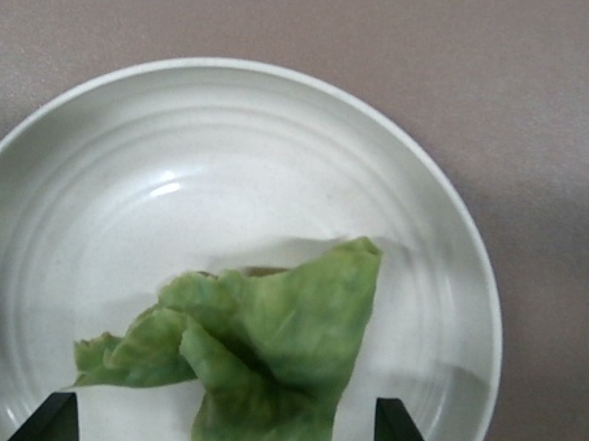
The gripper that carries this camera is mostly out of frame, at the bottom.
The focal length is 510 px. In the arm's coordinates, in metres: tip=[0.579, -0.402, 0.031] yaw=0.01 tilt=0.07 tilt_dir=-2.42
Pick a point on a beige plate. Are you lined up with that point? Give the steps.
Beige plate: at (35, 173)
Where the gripper would land: (230, 406)
Offset right in the picture ≈ -0.066 m
Offset up in the picture ≈ 0.081 m
Picture right, in the arm's axes = (cos(yaw), sin(yaw)) = (cos(0.01), sin(0.01)) = (1.000, 0.010)
Picture up, in the arm's axes = (-sin(yaw), cos(yaw)) = (-0.010, 1.000)
Move = offset right · picture right + offset up · picture up = -0.066 · (1.000, 0.010) + 0.081 · (-0.010, 1.000) = (-0.067, 0.080) m
Target = tip + move = (0.579, -0.402) + (-0.067, 0.080) = (0.512, -0.322) m
Distance to move = √((-0.067)² + 0.080²) = 0.104 m
Lined up (within 0.02 m)? 0.104 ≥ 0.02, so no
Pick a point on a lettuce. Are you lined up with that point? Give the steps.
Lettuce: at (255, 368)
Where the gripper would land: (230, 406)
Offset right in the picture ≈ 0.009 m
Offset up in the picture ≈ 0.013 m
Picture right, in the arm's axes = (cos(yaw), sin(yaw)) = (cos(0.01), sin(0.01)) = (1.000, 0.010)
Picture up, in the arm's axes = (-sin(yaw), cos(yaw)) = (-0.010, 1.000)
Move = offset right · picture right + offset up · picture up = 0.009 · (1.000, 0.010) + 0.013 · (-0.010, 1.000) = (0.009, 0.013) m
Target = tip + move = (0.579, -0.402) + (0.009, 0.013) = (0.588, -0.389) m
Distance to move = √(0.009² + 0.013²) = 0.016 m
Lined up (within 0.02 m)? 0.016 < 0.02, so yes
